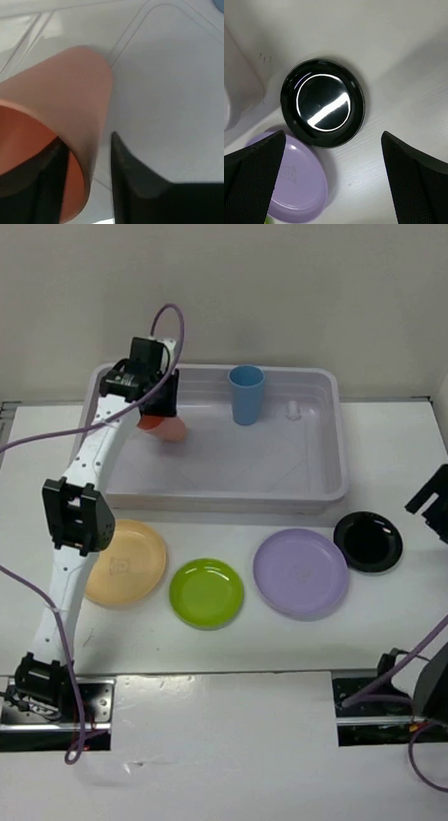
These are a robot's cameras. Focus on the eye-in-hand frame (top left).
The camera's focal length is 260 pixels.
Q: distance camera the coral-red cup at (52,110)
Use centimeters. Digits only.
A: 11.8
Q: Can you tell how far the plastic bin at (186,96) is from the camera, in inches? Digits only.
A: 10.8
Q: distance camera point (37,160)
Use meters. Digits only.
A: 0.098
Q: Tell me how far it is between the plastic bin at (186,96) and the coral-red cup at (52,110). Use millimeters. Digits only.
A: 188
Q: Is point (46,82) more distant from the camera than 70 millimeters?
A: yes
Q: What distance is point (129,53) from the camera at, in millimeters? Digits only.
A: 263
